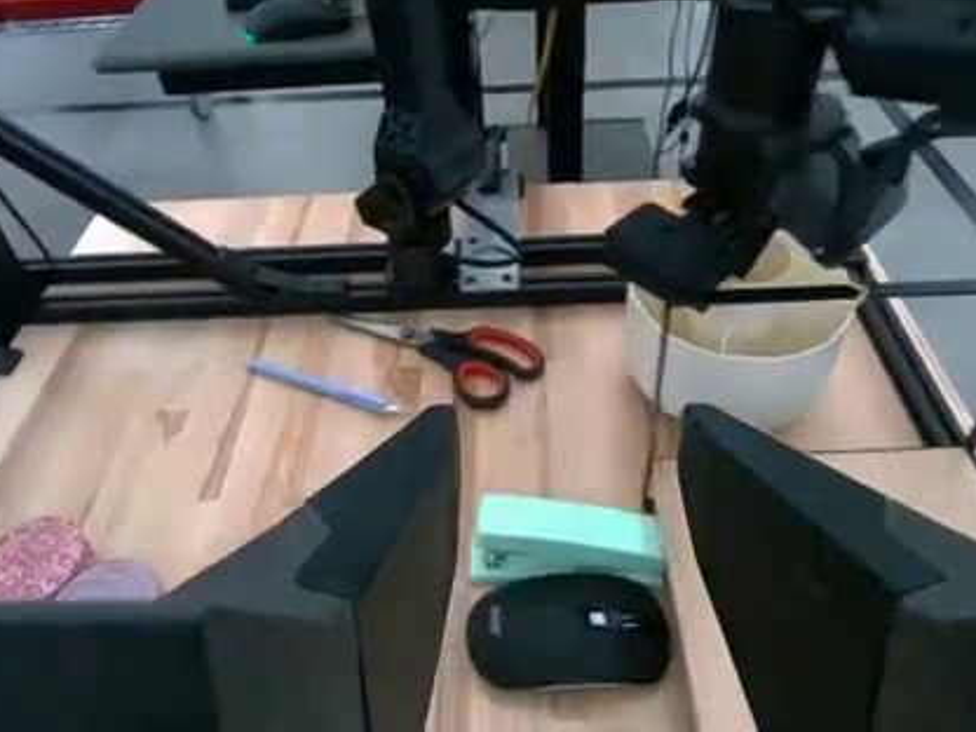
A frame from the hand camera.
The span of the mint-green block near (568, 533) from edge to edge is 3.6 cm.
The distance of the white round divided container near (740, 381) from the blue pen near (360, 400) is about 27.9 cm.
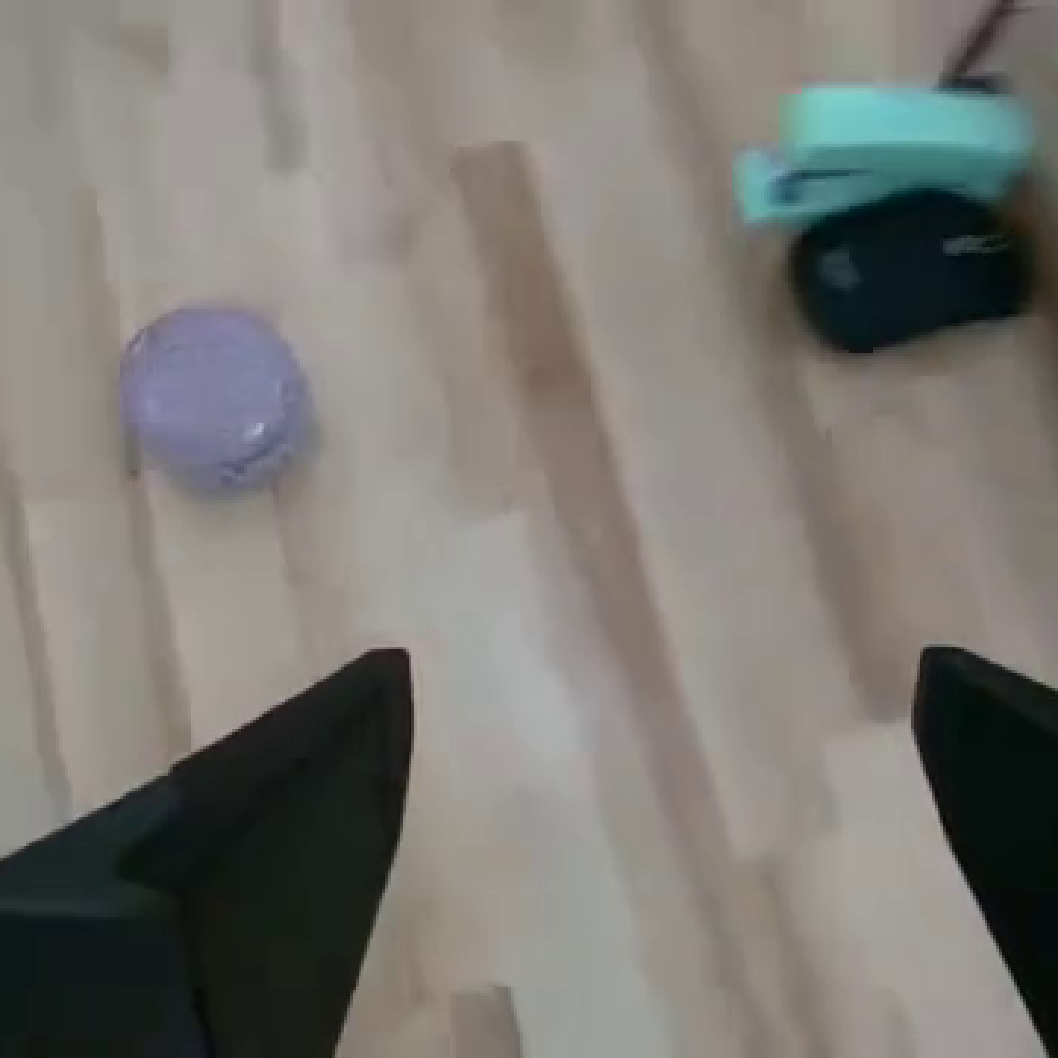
The span of the purple roll from edge to edge is 6.1 cm.
